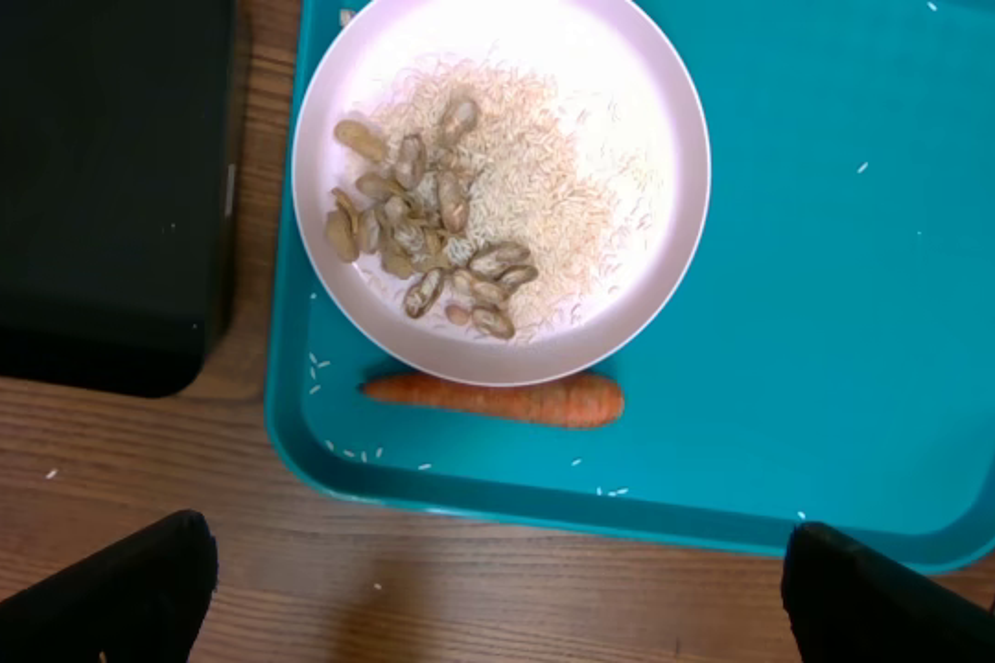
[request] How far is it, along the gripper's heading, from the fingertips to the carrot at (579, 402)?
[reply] Still 6.9 inches.
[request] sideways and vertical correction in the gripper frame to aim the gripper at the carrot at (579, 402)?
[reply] You'd move 1.5 inches right and 3.3 inches down.
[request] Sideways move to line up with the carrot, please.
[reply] 1.5 inches right to line up with the carrot.
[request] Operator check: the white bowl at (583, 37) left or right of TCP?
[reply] Right for the white bowl.
